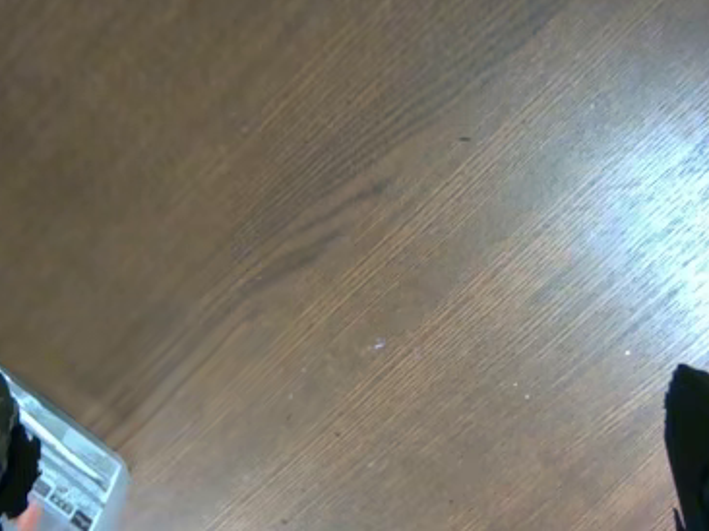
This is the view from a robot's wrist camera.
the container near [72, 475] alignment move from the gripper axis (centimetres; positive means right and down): (-12.1, 18.7)
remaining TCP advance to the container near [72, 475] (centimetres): 14.5
